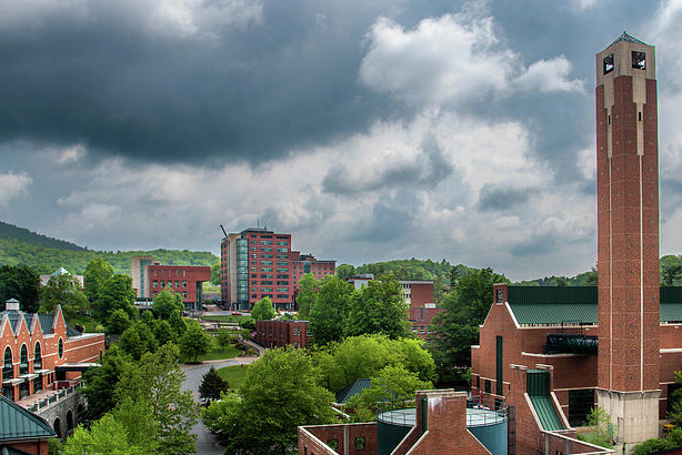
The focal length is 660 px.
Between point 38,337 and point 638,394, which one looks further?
point 38,337

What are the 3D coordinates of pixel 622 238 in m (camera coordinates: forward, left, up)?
(54.26, -23.87, -0.91)

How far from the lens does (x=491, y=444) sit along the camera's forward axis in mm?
35780

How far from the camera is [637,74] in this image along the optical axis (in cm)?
5494

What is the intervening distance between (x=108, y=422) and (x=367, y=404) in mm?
22928

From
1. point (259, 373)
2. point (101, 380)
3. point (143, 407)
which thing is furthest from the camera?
point (101, 380)

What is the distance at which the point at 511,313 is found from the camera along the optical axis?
197ft

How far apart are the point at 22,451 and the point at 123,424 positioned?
11863 millimetres

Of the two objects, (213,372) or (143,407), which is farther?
(213,372)

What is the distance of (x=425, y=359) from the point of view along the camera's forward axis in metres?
71.1

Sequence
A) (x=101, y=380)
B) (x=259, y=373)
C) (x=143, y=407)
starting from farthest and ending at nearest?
1. (x=101, y=380)
2. (x=259, y=373)
3. (x=143, y=407)

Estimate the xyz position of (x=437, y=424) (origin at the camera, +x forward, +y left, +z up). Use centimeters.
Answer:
(3263, -487, -999)

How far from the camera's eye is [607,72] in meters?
56.3

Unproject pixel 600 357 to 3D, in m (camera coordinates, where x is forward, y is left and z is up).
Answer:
(54.27, -22.09, -11.13)

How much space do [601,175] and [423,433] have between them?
112 ft

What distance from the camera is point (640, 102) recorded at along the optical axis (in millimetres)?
55051

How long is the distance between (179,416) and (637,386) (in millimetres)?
36445

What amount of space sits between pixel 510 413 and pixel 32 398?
137ft

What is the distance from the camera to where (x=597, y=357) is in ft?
186

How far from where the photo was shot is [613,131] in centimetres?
5547

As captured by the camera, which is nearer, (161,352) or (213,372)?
(161,352)

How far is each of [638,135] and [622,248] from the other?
9.73m

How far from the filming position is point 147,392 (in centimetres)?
4877
